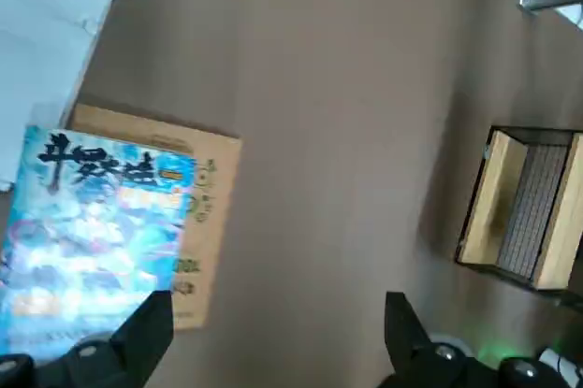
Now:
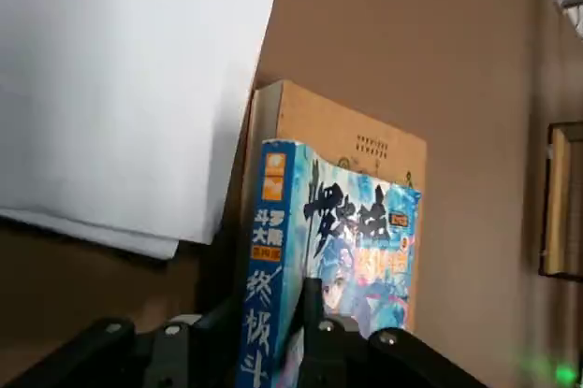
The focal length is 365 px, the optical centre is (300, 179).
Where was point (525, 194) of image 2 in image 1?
[431, 187]
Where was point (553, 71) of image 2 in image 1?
[507, 73]
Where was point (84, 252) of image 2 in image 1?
out of view
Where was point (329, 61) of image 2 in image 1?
[146, 83]
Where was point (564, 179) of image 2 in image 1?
[508, 178]
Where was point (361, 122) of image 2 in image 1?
[155, 126]
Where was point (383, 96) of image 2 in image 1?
[206, 105]
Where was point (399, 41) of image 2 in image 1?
[229, 64]
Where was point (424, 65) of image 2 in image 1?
[264, 80]
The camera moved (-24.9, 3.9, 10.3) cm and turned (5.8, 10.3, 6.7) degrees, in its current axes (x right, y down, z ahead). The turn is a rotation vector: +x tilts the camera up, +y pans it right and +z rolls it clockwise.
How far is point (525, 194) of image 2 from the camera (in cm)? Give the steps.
In image 1: (431, 187)
Lens distortion: small
With the camera's turn undone = (431, 187) rotated by (-5.8, -10.3, -6.7) degrees = (363, 212)
Disparity in x = 363 − 525 = -162 px
Pixels from centre = 363 − 300 = 63 px
Depth = (focal length × move right − pixels from centre × move ahead) / disparity = (365 × (-24.9) − 63 × 10.3) / (-162) = (-9088.5 − 648.9) / (-162) = -9737.4 / (-162) = 60.1 cm
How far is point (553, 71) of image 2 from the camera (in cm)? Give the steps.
In image 1: (507, 73)
Lens distortion: small
With the camera's turn undone = (507, 73) rotated by (-5.8, -10.3, -6.7) degrees = (414, 101)
Disparity in x = 414 − 553 = -139 px
Pixels from centre = 414 − 300 = 114 px
Depth = (focal length × move right − pixels from centre × move ahead) / disparity = (365 × (-24.9) − 114 × 10.3) / (-139) = (-9088.5 − 1174.2) / (-139) = -10262.7 / (-139) = 73.8 cm
